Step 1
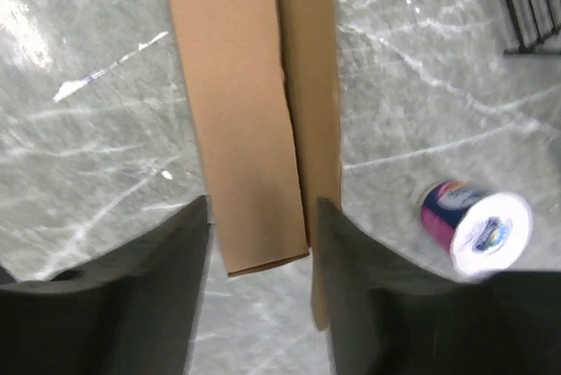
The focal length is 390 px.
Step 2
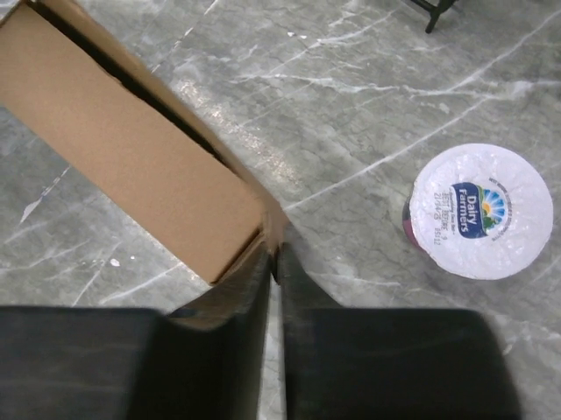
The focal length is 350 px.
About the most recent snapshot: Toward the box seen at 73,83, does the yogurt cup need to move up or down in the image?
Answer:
up
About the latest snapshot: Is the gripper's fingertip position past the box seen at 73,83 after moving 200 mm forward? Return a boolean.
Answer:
true
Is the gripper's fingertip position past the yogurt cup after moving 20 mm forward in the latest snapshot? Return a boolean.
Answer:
false
